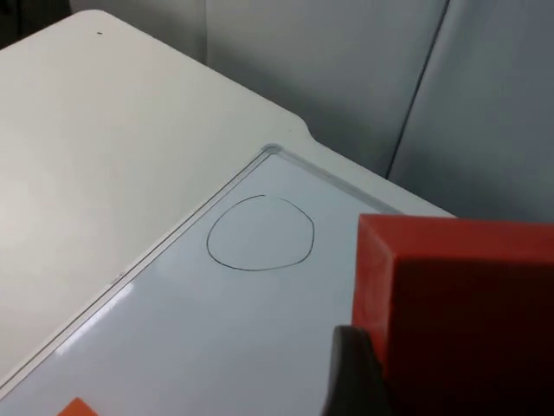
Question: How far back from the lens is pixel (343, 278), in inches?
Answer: 25.0 in

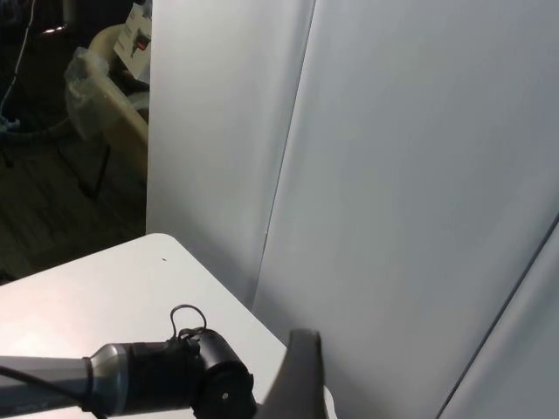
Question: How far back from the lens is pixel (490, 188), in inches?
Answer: 23.0 in

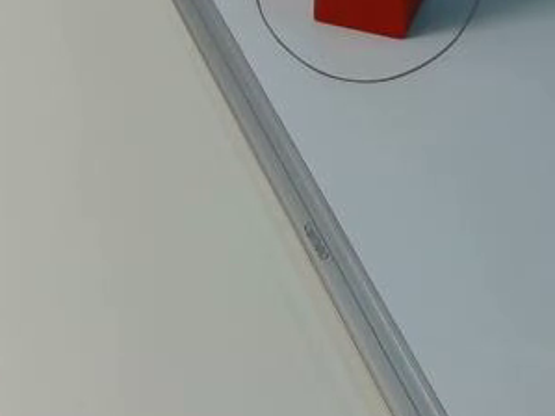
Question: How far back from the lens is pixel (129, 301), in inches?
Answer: 19.3 in

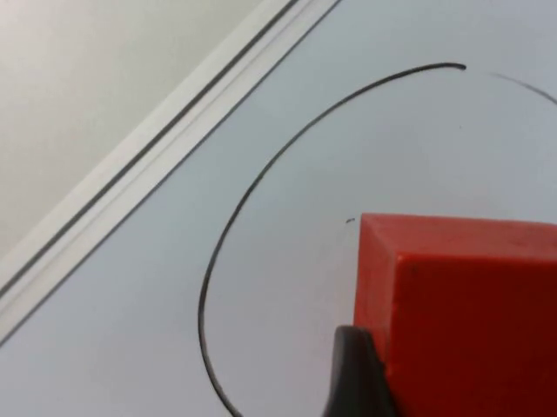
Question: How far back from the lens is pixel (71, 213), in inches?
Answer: 6.3 in

